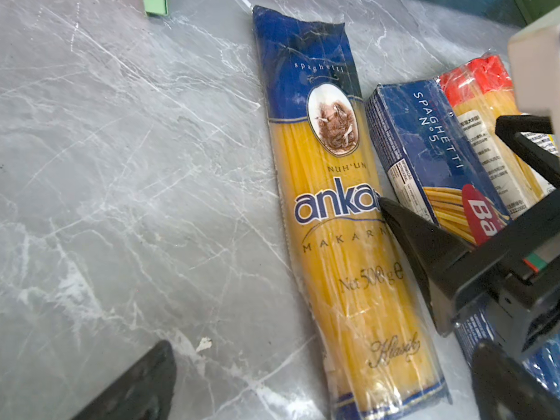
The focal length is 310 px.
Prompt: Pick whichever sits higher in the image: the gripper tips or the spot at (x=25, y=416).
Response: the gripper tips

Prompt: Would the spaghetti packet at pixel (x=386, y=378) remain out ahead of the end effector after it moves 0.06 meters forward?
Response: no

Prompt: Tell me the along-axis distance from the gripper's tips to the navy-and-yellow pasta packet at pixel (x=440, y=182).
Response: 0.133 meters

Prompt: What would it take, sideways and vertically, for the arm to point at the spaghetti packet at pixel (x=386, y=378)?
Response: right 0.033 meters, down 0.068 meters

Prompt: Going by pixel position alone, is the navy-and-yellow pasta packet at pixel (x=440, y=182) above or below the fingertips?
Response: above

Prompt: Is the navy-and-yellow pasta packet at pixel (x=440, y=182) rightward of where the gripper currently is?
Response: yes

